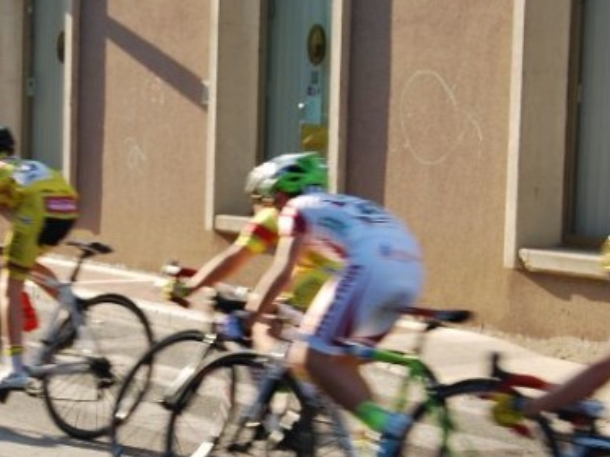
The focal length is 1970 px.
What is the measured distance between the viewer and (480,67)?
49.2 feet

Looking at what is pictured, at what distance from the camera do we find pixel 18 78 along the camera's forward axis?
21.0 meters

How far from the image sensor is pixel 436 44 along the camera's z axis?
50.5 ft

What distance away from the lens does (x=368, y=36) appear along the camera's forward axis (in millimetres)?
16038

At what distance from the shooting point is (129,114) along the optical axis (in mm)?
18934

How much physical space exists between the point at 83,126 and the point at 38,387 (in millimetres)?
9327

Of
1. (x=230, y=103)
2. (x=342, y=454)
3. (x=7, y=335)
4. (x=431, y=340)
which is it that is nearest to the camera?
(x=342, y=454)

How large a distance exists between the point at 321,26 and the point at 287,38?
538mm

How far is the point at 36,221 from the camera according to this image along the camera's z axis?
10509 millimetres

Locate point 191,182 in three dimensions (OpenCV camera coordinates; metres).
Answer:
(-1.04, -0.42, 18.05)

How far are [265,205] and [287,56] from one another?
862 cm

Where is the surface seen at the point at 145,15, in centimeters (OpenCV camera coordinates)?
(-151, -201, 1868)

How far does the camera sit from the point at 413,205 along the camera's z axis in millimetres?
15638

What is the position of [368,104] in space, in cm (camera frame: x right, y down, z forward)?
(51, -99, 1606)

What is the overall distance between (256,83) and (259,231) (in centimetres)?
878

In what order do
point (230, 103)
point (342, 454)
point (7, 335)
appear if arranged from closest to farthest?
point (342, 454), point (7, 335), point (230, 103)

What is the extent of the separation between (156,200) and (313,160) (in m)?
9.64

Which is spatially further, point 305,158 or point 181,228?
point 181,228

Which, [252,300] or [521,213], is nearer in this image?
[252,300]

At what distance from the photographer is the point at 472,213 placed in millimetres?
15093

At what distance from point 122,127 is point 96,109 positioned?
1.79 feet

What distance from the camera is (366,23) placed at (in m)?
16.0
